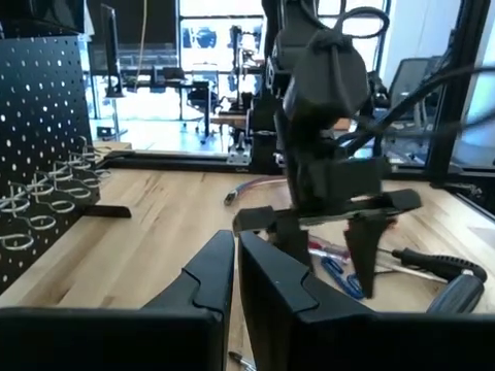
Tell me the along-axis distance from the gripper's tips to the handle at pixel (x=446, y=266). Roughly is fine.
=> 25cm from the fingertips.
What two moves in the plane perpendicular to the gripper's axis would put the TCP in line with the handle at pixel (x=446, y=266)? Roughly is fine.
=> It's 28cm right and 17cm down in the gripper's frame.
